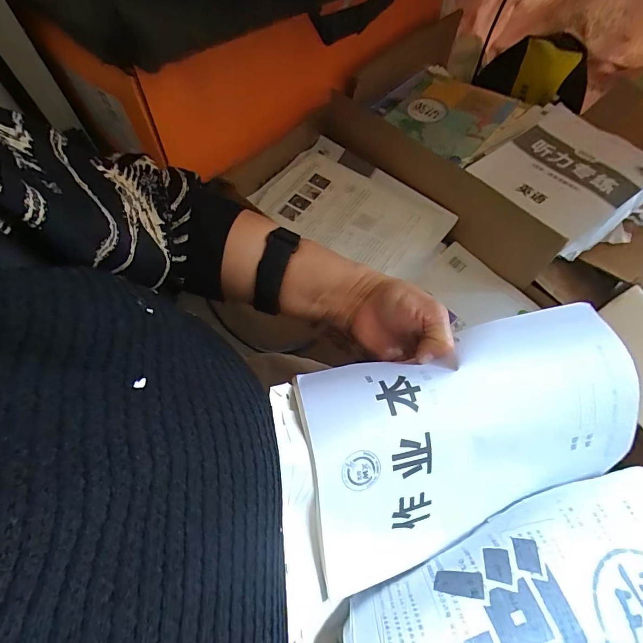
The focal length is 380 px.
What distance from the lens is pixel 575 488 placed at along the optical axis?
320 millimetres

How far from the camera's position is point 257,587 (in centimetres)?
17.9

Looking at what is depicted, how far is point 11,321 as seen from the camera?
0.435 ft

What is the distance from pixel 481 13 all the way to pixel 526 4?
0.189 meters

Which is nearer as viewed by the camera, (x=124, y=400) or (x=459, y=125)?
(x=124, y=400)

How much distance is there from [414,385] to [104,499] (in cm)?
21.3

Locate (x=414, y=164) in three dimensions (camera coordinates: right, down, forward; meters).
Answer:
(0.164, -0.278, 0.681)

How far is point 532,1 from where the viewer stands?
110.4 centimetres

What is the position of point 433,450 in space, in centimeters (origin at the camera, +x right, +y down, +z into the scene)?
(8.2, 9.5, 28.0)

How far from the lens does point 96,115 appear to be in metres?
0.558

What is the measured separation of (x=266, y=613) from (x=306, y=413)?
0.406 feet

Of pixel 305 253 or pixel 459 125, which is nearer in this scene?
pixel 305 253

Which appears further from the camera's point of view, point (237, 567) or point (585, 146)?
point (585, 146)

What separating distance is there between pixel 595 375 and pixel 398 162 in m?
0.506

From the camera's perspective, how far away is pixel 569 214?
0.668m

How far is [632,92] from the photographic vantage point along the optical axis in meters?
0.887

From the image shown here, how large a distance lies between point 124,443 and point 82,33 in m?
0.481

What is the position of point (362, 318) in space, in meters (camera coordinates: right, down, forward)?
(0.036, -0.002, 0.337)

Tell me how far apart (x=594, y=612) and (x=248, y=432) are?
267 mm

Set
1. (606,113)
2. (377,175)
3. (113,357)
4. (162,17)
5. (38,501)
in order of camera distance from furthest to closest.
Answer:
(606,113) → (377,175) → (162,17) → (113,357) → (38,501)

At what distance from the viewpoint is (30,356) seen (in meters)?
0.139

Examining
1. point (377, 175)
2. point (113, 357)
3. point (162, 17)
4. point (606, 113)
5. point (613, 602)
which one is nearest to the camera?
point (113, 357)

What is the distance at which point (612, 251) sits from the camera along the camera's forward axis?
2.061 feet
